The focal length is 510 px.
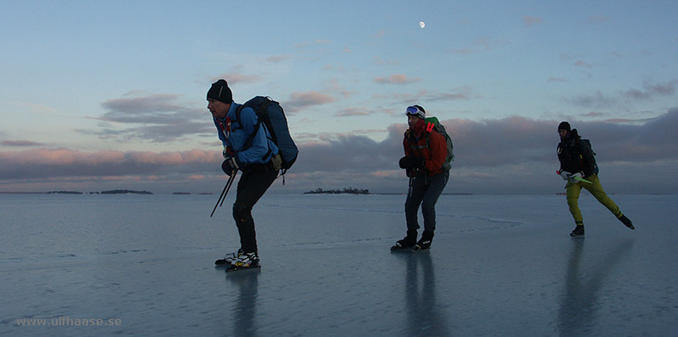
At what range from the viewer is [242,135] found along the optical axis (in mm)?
4746

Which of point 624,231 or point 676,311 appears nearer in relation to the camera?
point 676,311

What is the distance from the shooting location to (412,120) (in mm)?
6336

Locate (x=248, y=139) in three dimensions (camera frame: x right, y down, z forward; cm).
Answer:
(-83, -27, 471)

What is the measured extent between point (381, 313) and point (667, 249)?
488cm

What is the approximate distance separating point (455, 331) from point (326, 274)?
196 centimetres

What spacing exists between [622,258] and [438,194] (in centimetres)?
216

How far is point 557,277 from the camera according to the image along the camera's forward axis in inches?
169

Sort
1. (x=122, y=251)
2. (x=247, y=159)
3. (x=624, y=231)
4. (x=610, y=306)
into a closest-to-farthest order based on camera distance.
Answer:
(x=610, y=306) → (x=247, y=159) → (x=122, y=251) → (x=624, y=231)

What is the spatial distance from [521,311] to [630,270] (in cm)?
219

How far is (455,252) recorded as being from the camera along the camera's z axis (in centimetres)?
602

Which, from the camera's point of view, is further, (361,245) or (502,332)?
(361,245)

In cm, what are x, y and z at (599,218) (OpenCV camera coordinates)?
(661, 127, 1298)

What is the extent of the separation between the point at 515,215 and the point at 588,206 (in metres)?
9.32

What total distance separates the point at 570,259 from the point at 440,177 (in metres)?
1.85

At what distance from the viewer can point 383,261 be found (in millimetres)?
5285

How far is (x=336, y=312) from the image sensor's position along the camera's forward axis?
120 inches

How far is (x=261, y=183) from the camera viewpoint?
16.1 feet

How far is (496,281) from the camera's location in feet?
13.4

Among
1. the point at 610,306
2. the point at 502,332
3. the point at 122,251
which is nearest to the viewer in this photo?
the point at 502,332

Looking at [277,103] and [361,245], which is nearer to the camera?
[277,103]

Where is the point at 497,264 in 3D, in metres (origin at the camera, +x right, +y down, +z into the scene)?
(1.54, 0.93, 5.00)

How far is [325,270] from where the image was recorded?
4.70 meters
